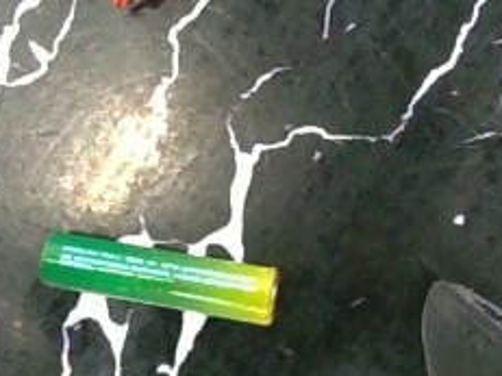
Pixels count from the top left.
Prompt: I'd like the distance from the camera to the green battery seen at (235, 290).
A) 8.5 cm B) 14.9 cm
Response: B)

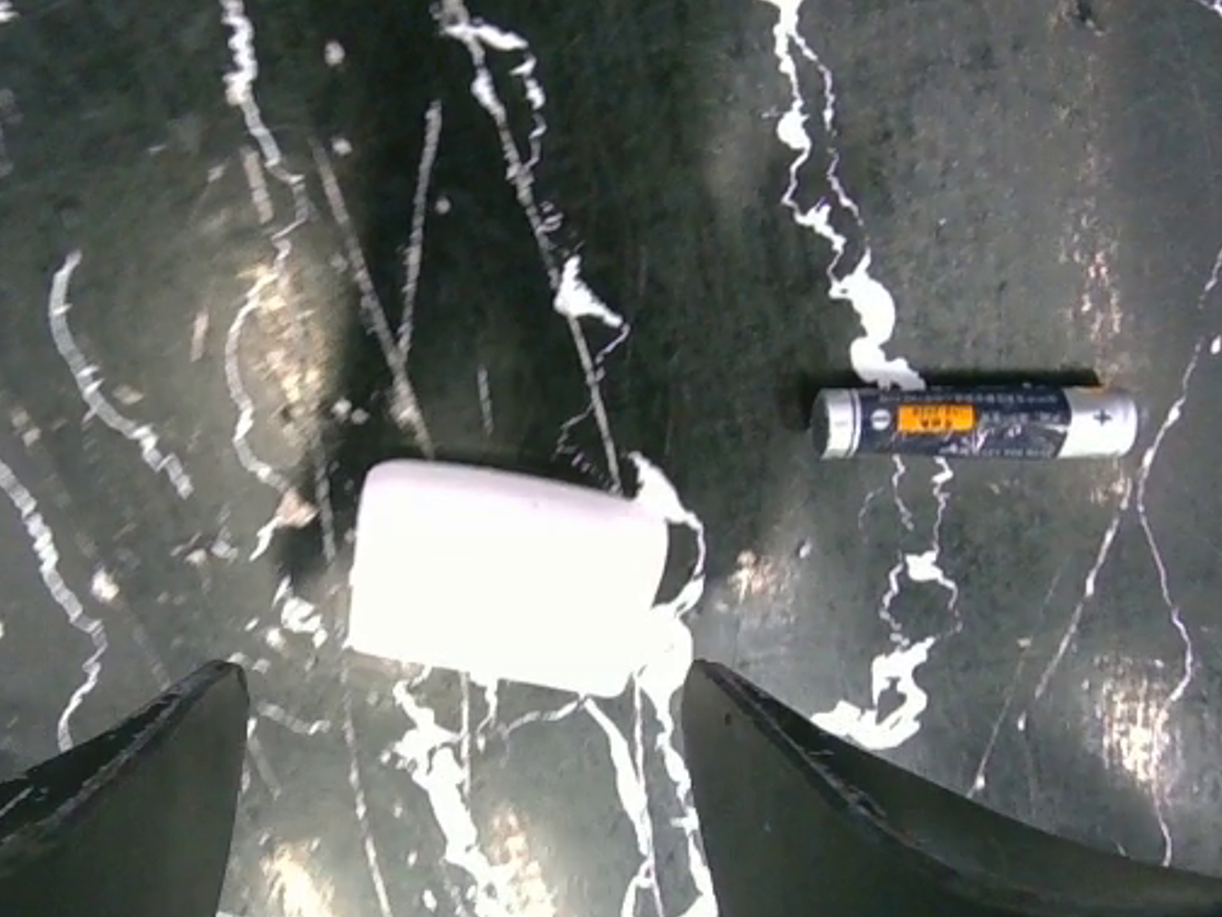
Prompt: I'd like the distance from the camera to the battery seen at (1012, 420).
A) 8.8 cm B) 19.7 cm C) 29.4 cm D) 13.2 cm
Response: D)

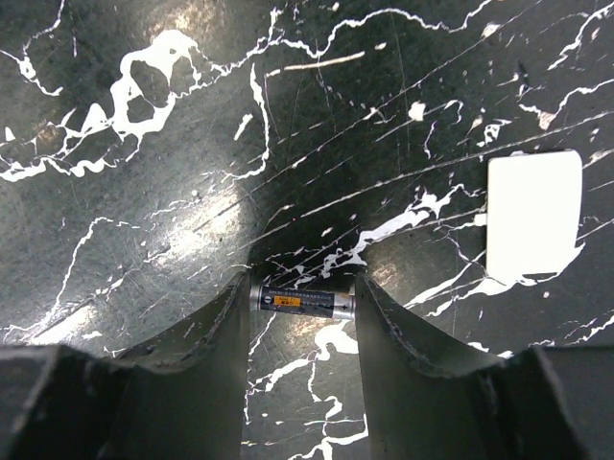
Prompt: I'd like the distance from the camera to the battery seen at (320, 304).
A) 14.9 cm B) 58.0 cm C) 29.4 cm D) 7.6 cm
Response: A)

